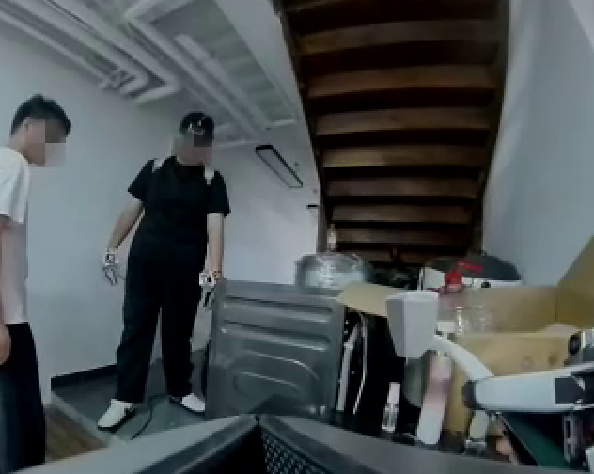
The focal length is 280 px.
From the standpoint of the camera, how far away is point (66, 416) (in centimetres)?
115.5

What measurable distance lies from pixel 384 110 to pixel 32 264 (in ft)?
8.17

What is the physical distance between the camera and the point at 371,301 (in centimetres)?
72.9

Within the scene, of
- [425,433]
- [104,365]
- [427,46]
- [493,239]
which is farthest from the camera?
[493,239]

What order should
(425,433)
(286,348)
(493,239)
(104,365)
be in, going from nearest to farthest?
(425,433)
(286,348)
(104,365)
(493,239)

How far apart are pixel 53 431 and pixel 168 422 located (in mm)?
682

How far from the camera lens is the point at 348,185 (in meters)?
2.41

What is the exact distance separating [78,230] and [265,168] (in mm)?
2968

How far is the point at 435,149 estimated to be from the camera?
6.609 ft

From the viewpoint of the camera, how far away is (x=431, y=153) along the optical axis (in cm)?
201.8

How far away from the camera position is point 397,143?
6.882 ft

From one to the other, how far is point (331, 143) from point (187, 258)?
1430 mm

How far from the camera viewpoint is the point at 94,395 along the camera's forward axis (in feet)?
4.48

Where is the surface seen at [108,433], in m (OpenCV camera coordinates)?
(-0.944, 0.990, 1.031)

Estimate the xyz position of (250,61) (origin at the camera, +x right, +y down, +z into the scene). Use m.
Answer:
(-0.335, -1.453, 2.170)

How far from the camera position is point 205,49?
1694 millimetres

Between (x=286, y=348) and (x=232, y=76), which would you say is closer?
(x=286, y=348)

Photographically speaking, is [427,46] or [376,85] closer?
[427,46]

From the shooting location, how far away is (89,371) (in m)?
1.57

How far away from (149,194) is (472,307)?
60.95 inches

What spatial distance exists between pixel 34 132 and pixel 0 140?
0.91m

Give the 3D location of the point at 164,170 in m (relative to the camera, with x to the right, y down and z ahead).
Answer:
(-0.713, -0.384, 1.450)

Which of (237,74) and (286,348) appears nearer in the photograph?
(286,348)
